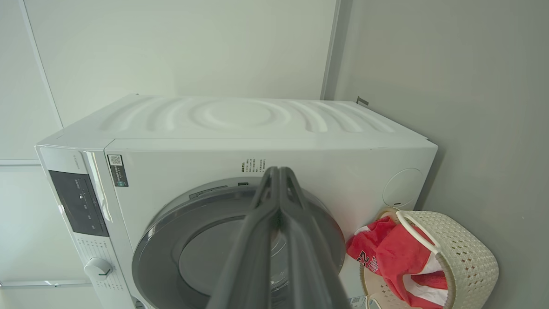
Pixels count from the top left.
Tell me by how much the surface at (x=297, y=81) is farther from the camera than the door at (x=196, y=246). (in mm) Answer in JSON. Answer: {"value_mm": 521}
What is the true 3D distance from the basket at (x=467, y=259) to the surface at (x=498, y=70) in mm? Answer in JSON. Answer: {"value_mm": 333}
